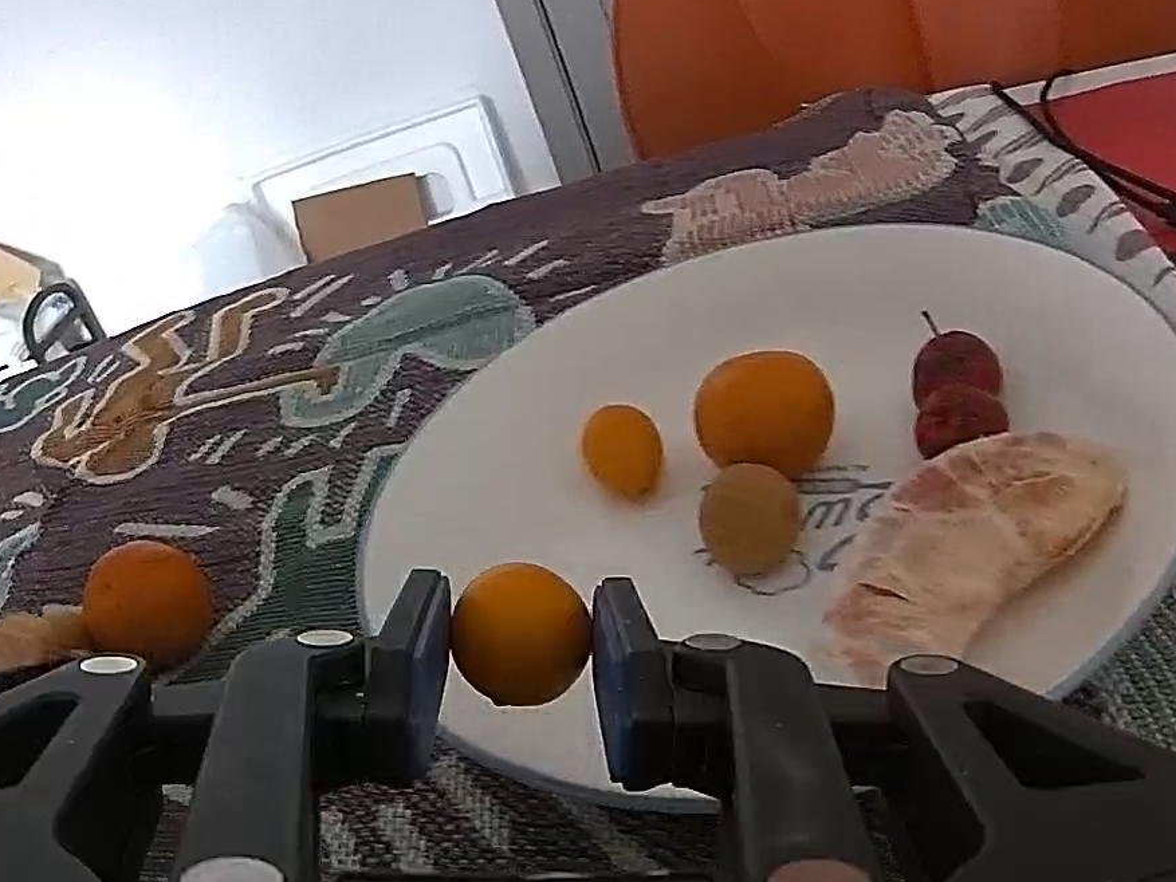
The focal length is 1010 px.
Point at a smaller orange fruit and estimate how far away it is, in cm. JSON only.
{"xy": [622, 451], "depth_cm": 27.6}
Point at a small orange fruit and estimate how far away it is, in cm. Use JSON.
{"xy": [522, 632], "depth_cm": 12.1}
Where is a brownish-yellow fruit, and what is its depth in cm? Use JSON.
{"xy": [750, 518], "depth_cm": 23.1}
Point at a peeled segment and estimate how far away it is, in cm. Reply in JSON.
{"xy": [971, 531], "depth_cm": 19.8}
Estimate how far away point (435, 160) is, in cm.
174.5
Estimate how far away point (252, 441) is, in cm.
40.0
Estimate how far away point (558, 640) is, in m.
0.12
